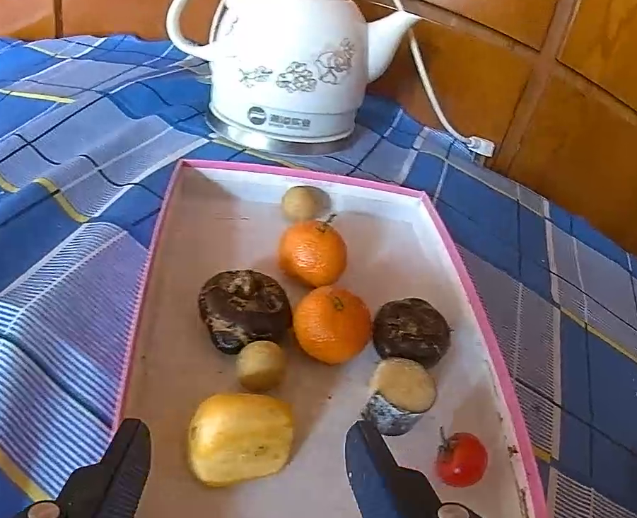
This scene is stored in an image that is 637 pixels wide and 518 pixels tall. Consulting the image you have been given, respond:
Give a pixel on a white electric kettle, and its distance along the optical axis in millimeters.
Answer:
[293, 54], 341 millimeters

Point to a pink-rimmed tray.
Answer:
(456, 298)

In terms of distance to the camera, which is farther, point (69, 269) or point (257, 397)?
point (69, 269)

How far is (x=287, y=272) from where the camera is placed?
0.255 metres

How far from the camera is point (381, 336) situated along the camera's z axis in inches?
8.96

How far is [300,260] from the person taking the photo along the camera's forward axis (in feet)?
0.815

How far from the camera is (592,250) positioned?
1.443 feet

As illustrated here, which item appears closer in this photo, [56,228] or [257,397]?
[257,397]

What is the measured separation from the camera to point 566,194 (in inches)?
20.21

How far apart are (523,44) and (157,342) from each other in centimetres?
51.0

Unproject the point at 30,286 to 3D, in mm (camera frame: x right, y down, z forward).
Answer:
(-164, 12, 210)

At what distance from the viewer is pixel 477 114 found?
51.0cm

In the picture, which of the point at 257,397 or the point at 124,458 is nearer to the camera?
the point at 124,458

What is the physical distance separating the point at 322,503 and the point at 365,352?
0.297ft

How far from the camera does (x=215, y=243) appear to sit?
275mm

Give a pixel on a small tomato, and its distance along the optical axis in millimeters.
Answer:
(461, 459), 176 millimeters

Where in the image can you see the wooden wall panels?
(604, 33)

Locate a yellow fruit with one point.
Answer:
(240,438)

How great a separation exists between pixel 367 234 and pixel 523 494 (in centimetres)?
20.7

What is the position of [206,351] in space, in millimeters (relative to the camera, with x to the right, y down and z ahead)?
(-57, 47, 212)

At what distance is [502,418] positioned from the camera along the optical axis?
8.06 inches

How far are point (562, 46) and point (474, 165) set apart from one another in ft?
0.651
